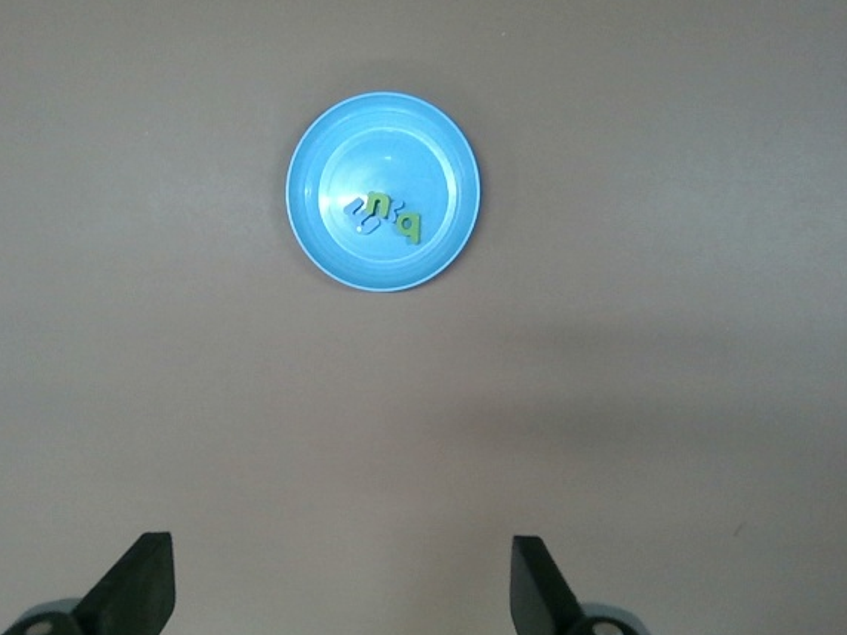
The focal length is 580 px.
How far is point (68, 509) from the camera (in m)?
0.690
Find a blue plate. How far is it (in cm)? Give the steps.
Pixel: (344, 150)
Edges: (383, 92), (383, 292)
Apparent span = 292 - 92 = 200 px
Actual span ≈ 20.0 cm
Distance from the camera = focal length · actual span / apparent span = 580 · 20.0 / 200 = 58.0 cm
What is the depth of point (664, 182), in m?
0.591
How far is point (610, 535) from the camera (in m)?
0.656
